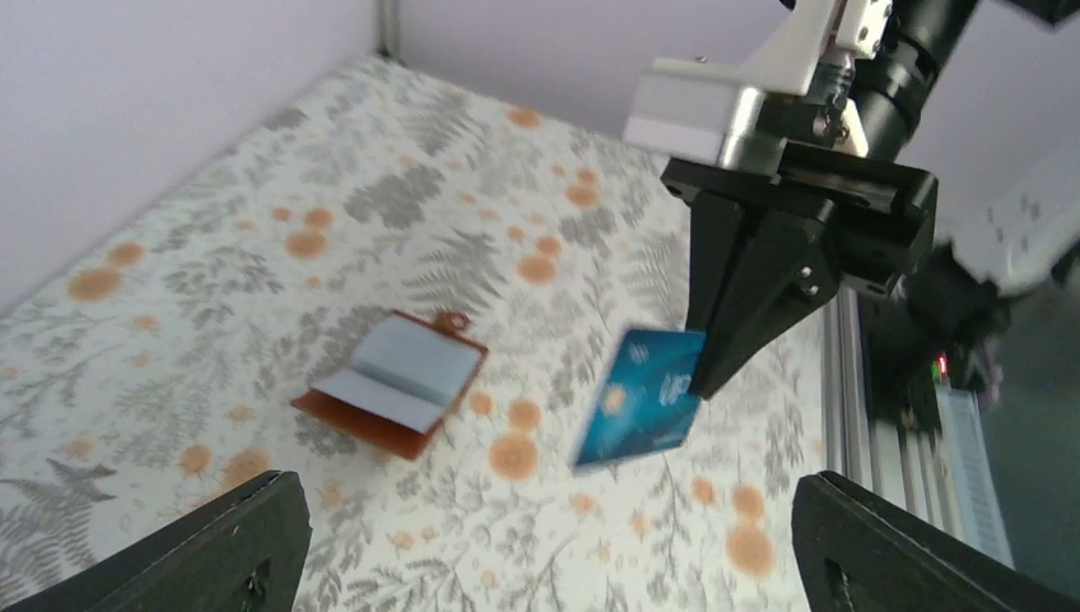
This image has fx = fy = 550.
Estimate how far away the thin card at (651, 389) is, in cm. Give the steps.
Physical size ≈ 5.1 cm
Edge pixels: (627, 458), (673, 330)
Apparent size = √((673 - 627)² + (458 - 330)²) = 136 px
Distance = focal length × physical size / apparent size = 550 × 5.1 / 136 = 20.6 cm
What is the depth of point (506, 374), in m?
0.504
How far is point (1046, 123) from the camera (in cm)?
67.6
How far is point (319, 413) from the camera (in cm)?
39.6
